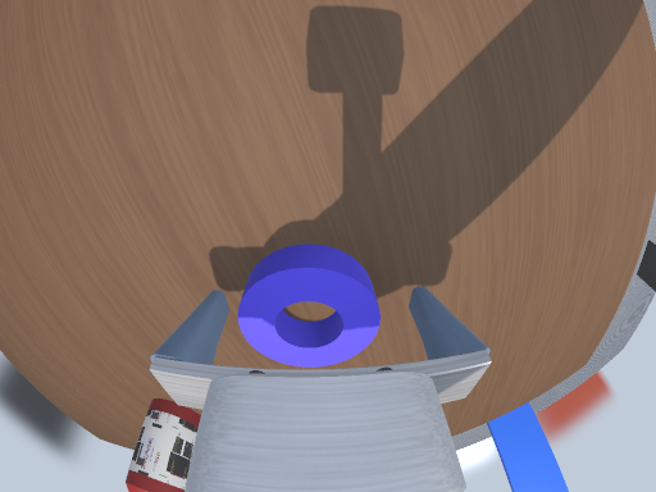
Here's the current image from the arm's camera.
How should the jaws travel relative to themselves to get to the roll of tape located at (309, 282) in cm?
Answer:
Left: 0.4 centimeters, up: 1.2 centimeters, back: 0.2 centimeters.
How should the jaws travel relative to themselves to get to point (467, 108)?
A) left: 6.4 centimeters, up: 8.3 centimeters, forward: 1.8 centimeters
B) right: 6.4 centimeters, down: 8.3 centimeters, forward: 1.8 centimeters
C) left: 6.4 centimeters, down: 8.3 centimeters, forward: 1.8 centimeters
D) right: 6.4 centimeters, up: 8.3 centimeters, forward: 1.8 centimeters
Answer:
D
How should the jaws travel relative to themselves to get to the bottle?
A) right: 14.6 centimeters, down: 15.7 centimeters, back: 3.7 centimeters
B) left: 14.6 centimeters, up: 15.7 centimeters, back: 3.7 centimeters
C) right: 14.6 centimeters, up: 15.7 centimeters, back: 3.7 centimeters
D) left: 14.6 centimeters, down: 15.7 centimeters, back: 3.7 centimeters
Answer:
D
How should the jaws travel relative to themselves to get to point (465, 117)?
A) left: 6.3 centimeters, down: 7.9 centimeters, forward: 1.8 centimeters
B) right: 6.3 centimeters, down: 7.9 centimeters, forward: 1.8 centimeters
C) left: 6.3 centimeters, up: 7.9 centimeters, forward: 1.8 centimeters
D) right: 6.3 centimeters, up: 7.9 centimeters, forward: 1.8 centimeters
Answer:
D
What's the spacing between the jaw tips and point (441, 276)?
A) 6.8 centimeters
B) 4.1 centimeters
Answer:
A
